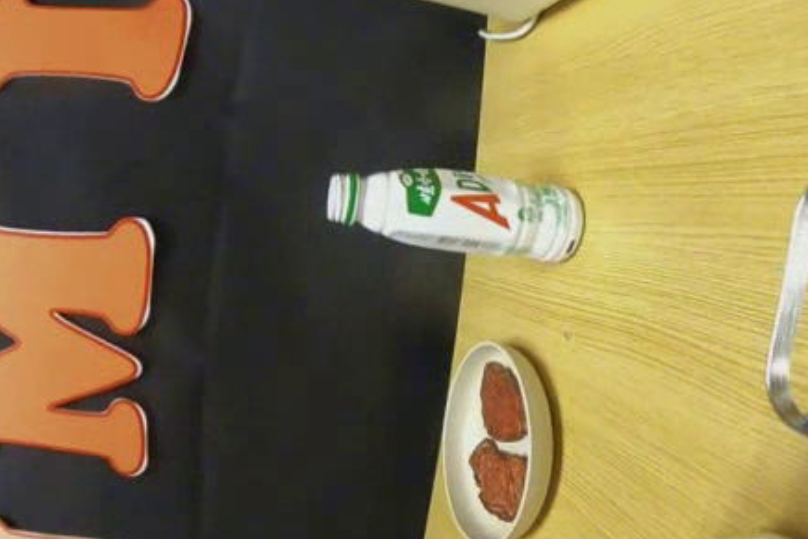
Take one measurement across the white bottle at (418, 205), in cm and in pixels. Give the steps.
Real span ≈ 17.2 cm
Opposite edges: (331, 191), (580, 231)
Apparent span = √((580 - 331)² + (231 - 191)²) = 252 px
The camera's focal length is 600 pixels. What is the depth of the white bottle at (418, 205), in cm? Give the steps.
Depth = focal length · real span / apparent span = 600 · 17.2 / 252 = 41.0 cm
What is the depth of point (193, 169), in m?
0.67
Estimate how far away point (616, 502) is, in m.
0.34
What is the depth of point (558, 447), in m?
0.42
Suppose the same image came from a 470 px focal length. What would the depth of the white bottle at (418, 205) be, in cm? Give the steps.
Depth = focal length · real span / apparent span = 470 · 17.2 / 252 = 32.1 cm
